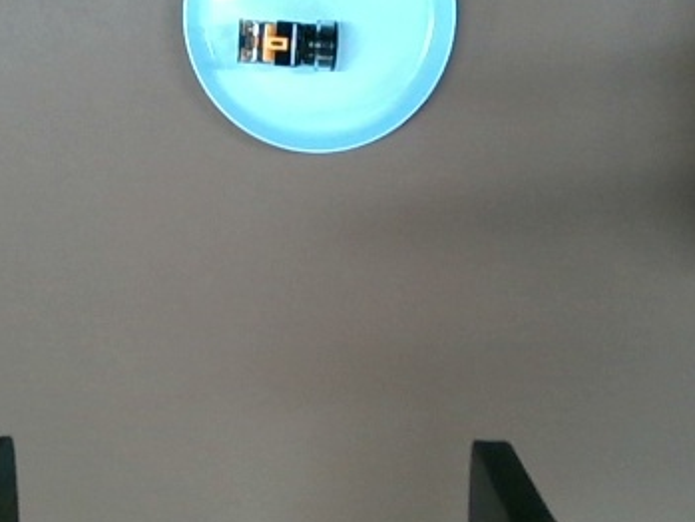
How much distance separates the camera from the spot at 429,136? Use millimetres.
roughly 560 millimetres
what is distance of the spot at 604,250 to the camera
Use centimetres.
roughly 59.1 centimetres
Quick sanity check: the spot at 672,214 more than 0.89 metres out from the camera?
no
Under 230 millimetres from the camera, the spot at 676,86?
no
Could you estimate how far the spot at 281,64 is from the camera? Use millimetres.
roughly 502 millimetres
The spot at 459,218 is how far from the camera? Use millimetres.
roughly 579 millimetres
